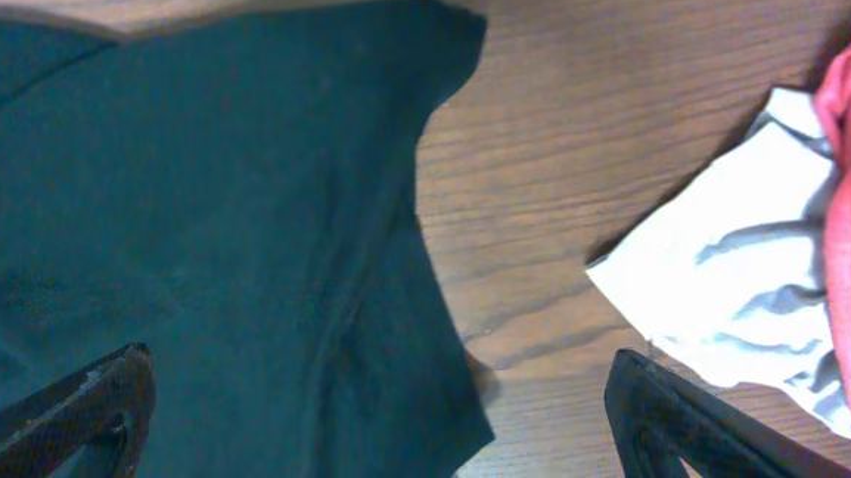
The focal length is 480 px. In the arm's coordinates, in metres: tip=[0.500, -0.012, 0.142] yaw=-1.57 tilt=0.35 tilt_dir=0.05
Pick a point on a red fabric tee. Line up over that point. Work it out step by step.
Red fabric tee: at (842, 95)
Where the gripper would land: (387, 256)
Error right in the picture ≈ 0.200 m
Error up in the picture ≈ 0.078 m
Picture right, in the arm's axes = (cos(yaw), sin(yaw)) = (cos(-1.57), sin(-1.57)) = (0.001, -1.000)
Picture up, in the arm's axes = (-sin(yaw), cos(yaw)) = (1.000, 0.001)
Move = error right * picture right + error up * picture up = 0.200 * (0.001, -1.000) + 0.078 * (1.000, 0.001) = (0.078, -0.200) m
Target = tip + move = (0.500, -0.012) + (0.078, -0.200) = (0.578, -0.212) m
Length of the move = sqrt(0.078^2 + (-0.200)^2) = 0.215 m
Already lined up (within 0.02 m)? 0.215 >= 0.02, so no
